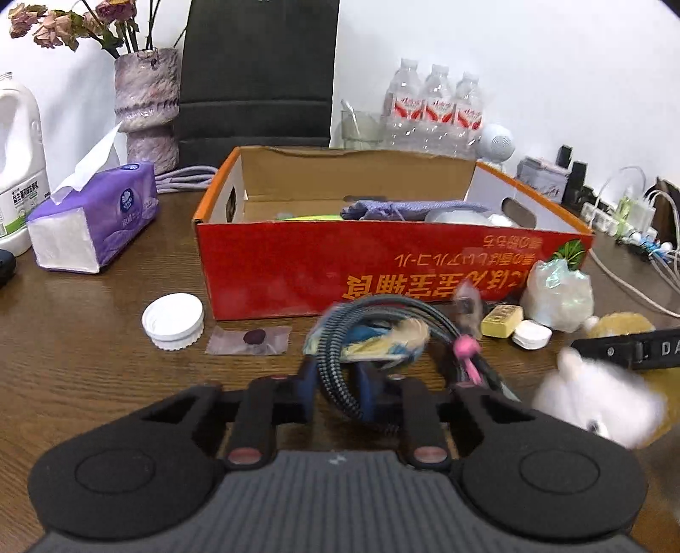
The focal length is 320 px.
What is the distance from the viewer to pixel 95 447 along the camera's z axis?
49mm

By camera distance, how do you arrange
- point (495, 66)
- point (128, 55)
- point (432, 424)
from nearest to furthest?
point (432, 424) < point (128, 55) < point (495, 66)

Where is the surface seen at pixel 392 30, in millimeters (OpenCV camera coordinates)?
(104, -484, 457)

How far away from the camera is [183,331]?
170 millimetres

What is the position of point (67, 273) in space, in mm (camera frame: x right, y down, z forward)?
(-268, -11, 229)

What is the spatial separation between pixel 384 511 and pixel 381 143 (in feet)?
1.983

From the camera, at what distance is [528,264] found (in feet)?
0.726

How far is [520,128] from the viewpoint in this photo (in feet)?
1.869

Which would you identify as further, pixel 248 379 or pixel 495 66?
pixel 495 66

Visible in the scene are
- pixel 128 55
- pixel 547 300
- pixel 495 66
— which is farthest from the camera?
pixel 495 66

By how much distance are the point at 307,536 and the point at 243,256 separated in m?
0.155

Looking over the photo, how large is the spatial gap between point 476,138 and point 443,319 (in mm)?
524

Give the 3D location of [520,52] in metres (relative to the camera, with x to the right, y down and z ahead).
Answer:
(0.396, -0.504, 0.465)

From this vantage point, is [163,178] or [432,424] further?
[163,178]

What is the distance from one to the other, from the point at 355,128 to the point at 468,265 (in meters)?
0.444

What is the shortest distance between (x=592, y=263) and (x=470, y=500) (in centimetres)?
45.2

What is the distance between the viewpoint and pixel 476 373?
151 mm

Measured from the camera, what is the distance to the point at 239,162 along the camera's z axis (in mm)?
325

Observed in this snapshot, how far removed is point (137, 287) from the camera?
22.3cm

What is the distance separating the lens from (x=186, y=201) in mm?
379

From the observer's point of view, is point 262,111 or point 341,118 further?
point 341,118

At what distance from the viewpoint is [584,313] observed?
185mm

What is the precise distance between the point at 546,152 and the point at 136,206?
2.696 ft
